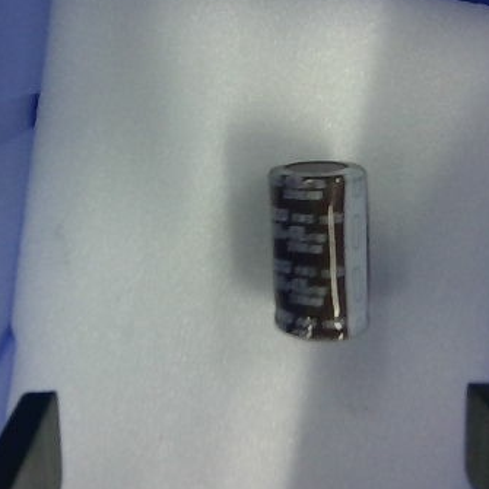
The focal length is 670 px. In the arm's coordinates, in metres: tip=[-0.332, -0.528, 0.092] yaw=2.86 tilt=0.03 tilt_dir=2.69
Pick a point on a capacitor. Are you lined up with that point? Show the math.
Capacitor: at (316, 196)
Going straight down, the gripper lands at: (235, 295)
Gap right in the picture ≈ 0.024 m
Gap up in the picture ≈ 0.039 m
Picture right, in the arm's axes = (cos(yaw), sin(yaw)) = (cos(2.86), sin(2.86)) = (-0.961, 0.278)
Picture up, in the arm's axes = (-sin(yaw), cos(yaw)) = (-0.278, -0.961)
Move = gap right * picture right + gap up * picture up = 0.024 * (-0.961, 0.278) + 0.039 * (-0.278, -0.961) = (-0.034, -0.031) m
Target = tip + move = (-0.332, -0.528) + (-0.034, -0.031) = (-0.366, -0.559) m
Distance to move = sqrt((-0.034)^2 + (-0.031)^2) = 0.046 m
Lined up (within 0.02 m)? 0.046 >= 0.02, so no
